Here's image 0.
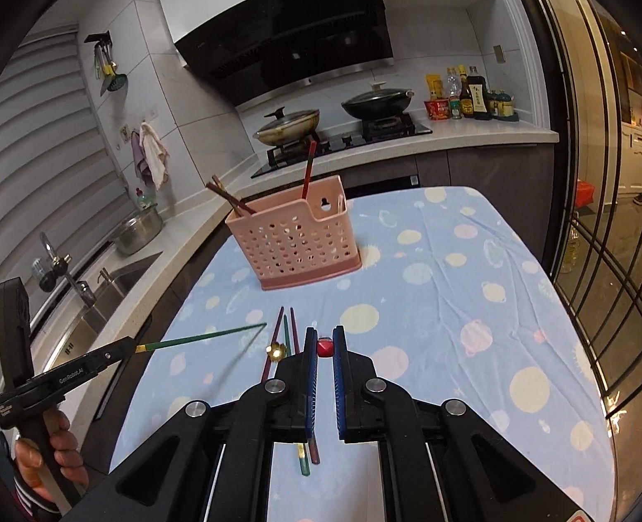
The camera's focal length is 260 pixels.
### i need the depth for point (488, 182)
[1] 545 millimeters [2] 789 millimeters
[2]

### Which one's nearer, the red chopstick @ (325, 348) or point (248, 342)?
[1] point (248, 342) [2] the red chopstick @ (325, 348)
[2]

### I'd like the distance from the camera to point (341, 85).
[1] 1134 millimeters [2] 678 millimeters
[1]

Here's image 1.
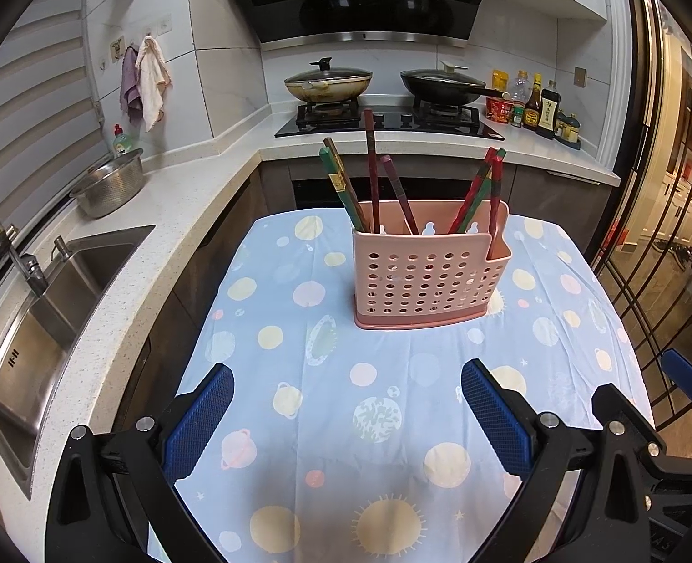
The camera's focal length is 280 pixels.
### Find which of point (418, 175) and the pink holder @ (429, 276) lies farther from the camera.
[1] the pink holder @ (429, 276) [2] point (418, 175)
[2]

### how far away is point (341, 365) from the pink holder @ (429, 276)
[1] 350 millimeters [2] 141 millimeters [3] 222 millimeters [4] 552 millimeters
[2]

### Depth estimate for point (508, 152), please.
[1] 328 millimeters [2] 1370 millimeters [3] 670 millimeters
[3]

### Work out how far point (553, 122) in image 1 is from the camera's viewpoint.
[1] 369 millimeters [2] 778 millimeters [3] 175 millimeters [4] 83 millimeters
[2]

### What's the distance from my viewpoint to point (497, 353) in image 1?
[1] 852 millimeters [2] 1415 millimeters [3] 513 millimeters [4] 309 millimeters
[4]

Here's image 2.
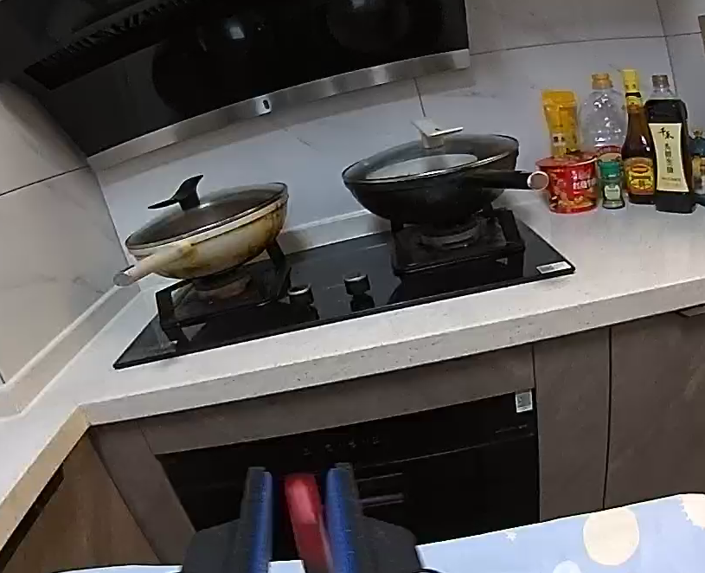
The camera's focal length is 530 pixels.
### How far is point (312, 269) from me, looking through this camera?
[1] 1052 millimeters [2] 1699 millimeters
[1]

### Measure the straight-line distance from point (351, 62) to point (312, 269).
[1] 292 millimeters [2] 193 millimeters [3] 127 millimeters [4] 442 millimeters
[4]

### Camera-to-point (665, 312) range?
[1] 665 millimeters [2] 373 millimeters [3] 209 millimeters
[1]

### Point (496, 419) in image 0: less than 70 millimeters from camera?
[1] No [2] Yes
[1]

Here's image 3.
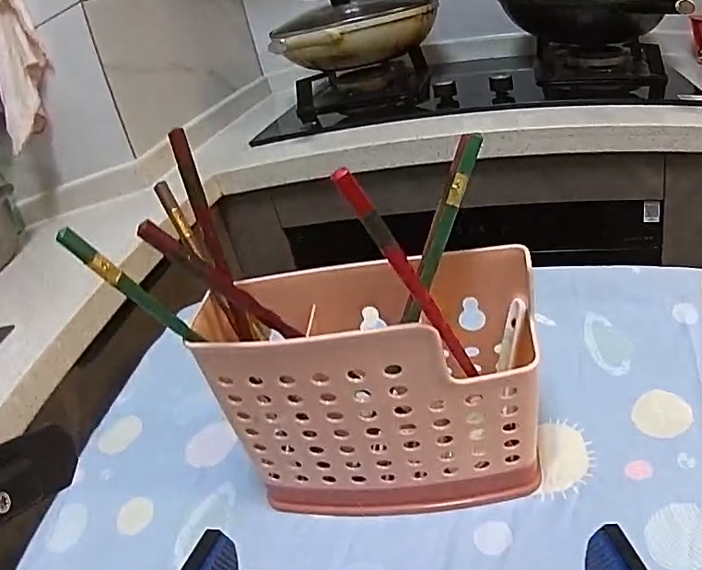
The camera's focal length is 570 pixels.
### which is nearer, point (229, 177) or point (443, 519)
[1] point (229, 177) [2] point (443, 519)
[2]

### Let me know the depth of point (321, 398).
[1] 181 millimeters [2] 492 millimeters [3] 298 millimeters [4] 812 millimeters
[3]

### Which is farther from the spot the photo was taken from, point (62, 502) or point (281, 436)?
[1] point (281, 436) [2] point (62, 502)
[2]

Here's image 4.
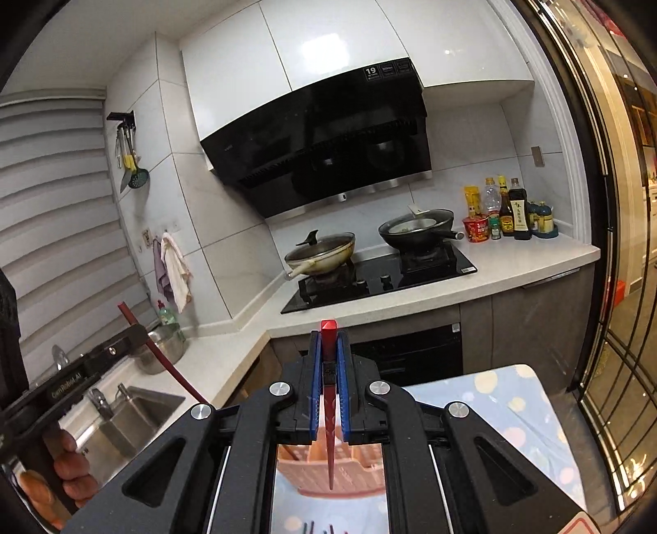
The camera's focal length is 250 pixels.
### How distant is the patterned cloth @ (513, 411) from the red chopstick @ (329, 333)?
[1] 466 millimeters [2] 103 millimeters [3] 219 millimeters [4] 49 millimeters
[1]

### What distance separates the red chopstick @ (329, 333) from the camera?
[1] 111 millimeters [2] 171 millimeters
[1]

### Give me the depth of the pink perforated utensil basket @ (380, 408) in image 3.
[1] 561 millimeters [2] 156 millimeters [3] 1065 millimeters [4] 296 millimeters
[4]

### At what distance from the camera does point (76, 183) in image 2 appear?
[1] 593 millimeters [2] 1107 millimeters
[2]

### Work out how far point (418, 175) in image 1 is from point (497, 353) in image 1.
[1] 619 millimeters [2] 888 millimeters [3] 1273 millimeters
[1]

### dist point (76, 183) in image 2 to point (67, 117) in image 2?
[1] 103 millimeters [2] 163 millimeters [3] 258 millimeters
[2]

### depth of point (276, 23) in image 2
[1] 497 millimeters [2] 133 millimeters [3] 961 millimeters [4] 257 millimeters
[3]

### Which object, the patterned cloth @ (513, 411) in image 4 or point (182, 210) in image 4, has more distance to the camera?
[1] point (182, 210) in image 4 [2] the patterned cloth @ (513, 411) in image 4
[1]

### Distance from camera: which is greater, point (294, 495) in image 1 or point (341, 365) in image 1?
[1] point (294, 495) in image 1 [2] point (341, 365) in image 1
[2]

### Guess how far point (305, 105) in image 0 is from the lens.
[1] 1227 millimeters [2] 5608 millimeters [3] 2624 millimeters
[1]

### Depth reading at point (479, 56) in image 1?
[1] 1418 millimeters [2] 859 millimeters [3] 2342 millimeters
[2]

